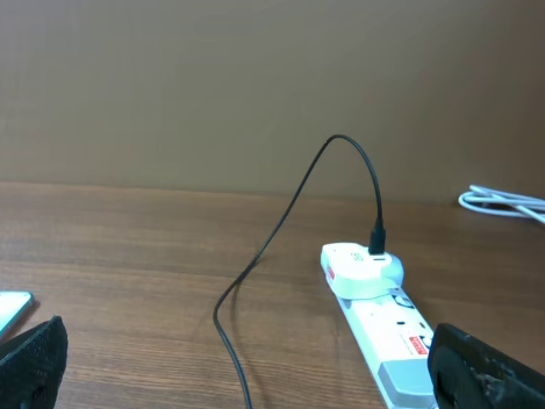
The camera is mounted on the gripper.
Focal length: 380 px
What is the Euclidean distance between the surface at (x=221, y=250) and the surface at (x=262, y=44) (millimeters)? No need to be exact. about 306 millimeters
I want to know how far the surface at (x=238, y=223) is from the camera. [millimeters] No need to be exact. about 551 millimeters
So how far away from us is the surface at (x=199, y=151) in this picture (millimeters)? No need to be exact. about 626 millimeters
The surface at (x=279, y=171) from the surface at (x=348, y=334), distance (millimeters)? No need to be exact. about 336 millimeters
